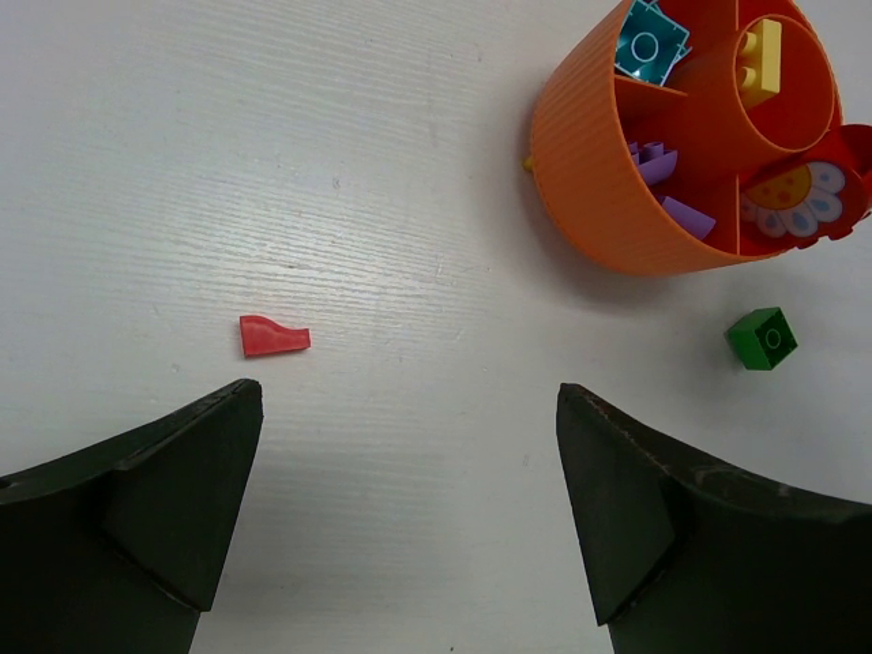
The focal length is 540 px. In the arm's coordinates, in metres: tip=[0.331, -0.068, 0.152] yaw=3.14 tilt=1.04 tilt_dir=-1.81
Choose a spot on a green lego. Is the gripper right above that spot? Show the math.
Green lego: pixel (762, 337)
Going straight down, the gripper lands at: (322, 391)
Error right in the picture ≈ 0.291 m
Error up in the picture ≈ 0.035 m
Picture right, in the arm's axes = (cos(yaw), sin(yaw)) = (cos(3.14), sin(3.14)) = (-1.000, 0.002)
Picture up, in the arm's axes = (-sin(yaw), cos(yaw)) = (-0.002, -1.000)
Move = error right × picture right + error up × picture up = 0.291 × (-1.000, 0.002) + 0.035 × (-0.002, -1.000) = (-0.291, -0.034) m
Goal = tip + move = (0.331, -0.068) + (-0.291, -0.034) = (0.040, -0.102) m
Distance to move = √((-0.291)² + (-0.034)²) = 0.293 m
Lined up (within 0.02 m)? 0.293 ≥ 0.02, so no
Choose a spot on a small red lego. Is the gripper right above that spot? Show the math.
Small red lego: pixel (273, 335)
Going straight down, the gripper lands at: (322, 391)
Error right in the picture ≈ -0.026 m
Error up in the picture ≈ 0.027 m
Picture right, in the arm's axes = (cos(yaw), sin(yaw)) = (cos(3.14), sin(3.14)) = (-1.000, 0.002)
Picture up, in the arm's axes = (-sin(yaw), cos(yaw)) = (-0.002, -1.000)
Move = error right × picture right + error up × picture up = -0.026 × (-1.000, 0.002) + 0.027 × (-0.002, -1.000) = (0.026, -0.027) m
Goal = tip + move = (0.331, -0.068) + (0.026, -0.027) = (0.357, -0.095) m
Distance to move = √(0.026² + (-0.027)²) = 0.037 m
Lined up (within 0.02 m)? 0.037 ≥ 0.02, so no
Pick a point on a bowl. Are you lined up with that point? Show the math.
Bowl: pixel (600, 177)
Going straight down, the gripper lands at: (322, 391)
Error right in the picture ≈ 0.113 m
Error up in the picture ≈ 0.099 m
Picture right, in the arm's axes = (cos(yaw), sin(yaw)) = (cos(3.14), sin(3.14)) = (-1.000, 0.002)
Picture up, in the arm's axes = (-sin(yaw), cos(yaw)) = (-0.002, -1.000)
Move = error right × picture right + error up × picture up = 0.113 × (-1.000, 0.002) + 0.099 × (-0.002, -1.000) = (-0.113, -0.099) m
Goal = tip + move = (0.331, -0.068) + (-0.113, -0.099) = (0.218, -0.167) m
Distance to move = √((-0.113)² + (-0.099)²) = 0.150 m
Lined up (within 0.02 m)? 0.150 ≥ 0.02, so no
